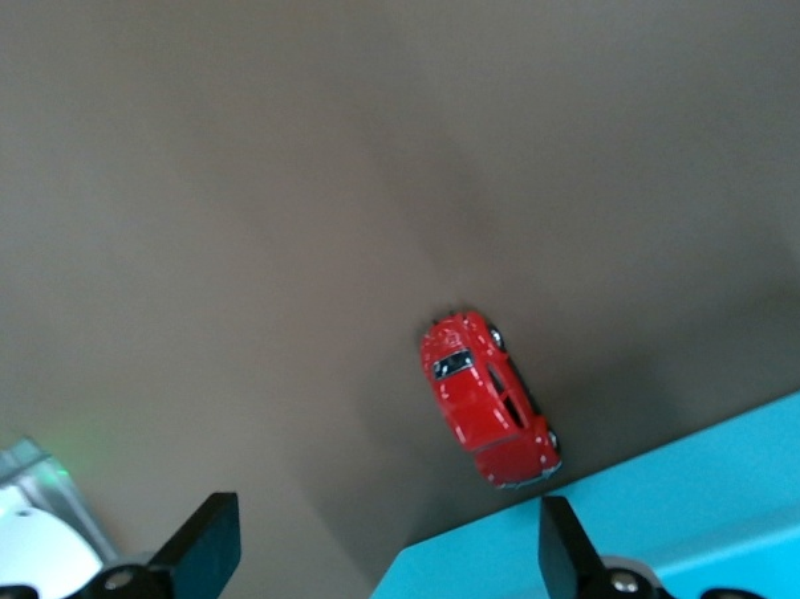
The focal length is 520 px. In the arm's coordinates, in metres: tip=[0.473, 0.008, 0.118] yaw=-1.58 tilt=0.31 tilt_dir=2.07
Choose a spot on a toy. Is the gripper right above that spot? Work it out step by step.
Toy: at (487, 416)
Spot straight below the gripper: (457, 389)
Gap right in the picture ≈ 0.015 m
Gap up in the picture ≈ -0.013 m
Picture right, in the arm's axes = (cos(yaw), sin(yaw)) = (cos(-1.58), sin(-1.58)) = (-0.009, -1.000)
Picture up, in the arm's axes = (-sin(yaw), cos(yaw)) = (1.000, -0.009)
Move = gap right * picture right + gap up * picture up = 0.015 * (-0.009, -1.000) + (-0.013) * (1.000, -0.009) = (-0.013, -0.015) m
Goal = tip + move = (0.473, 0.008) + (-0.013, -0.015) = (0.460, -0.007) m
Length of the move = sqrt((-0.013)^2 + (-0.015)^2) = 0.01985 m
Lined up (within 0.02 m)? 0.01985 < 0.02, so yes
